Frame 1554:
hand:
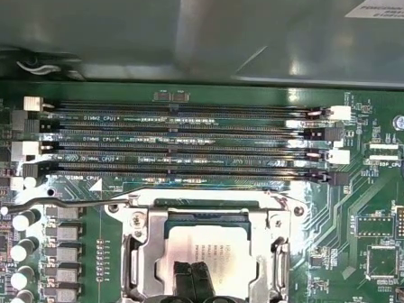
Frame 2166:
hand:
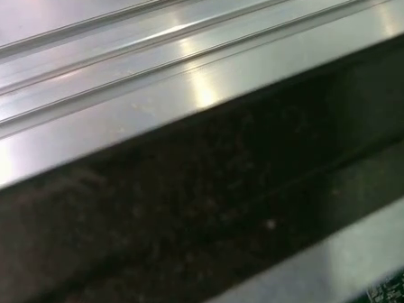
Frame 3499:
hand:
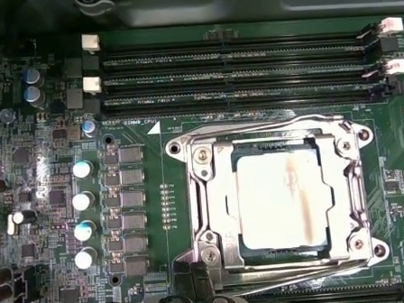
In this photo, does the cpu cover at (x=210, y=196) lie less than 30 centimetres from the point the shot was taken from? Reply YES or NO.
YES
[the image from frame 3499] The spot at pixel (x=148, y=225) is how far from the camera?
around 17.0 centimetres
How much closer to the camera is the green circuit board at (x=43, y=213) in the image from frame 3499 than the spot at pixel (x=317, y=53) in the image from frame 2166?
7.5 centimetres
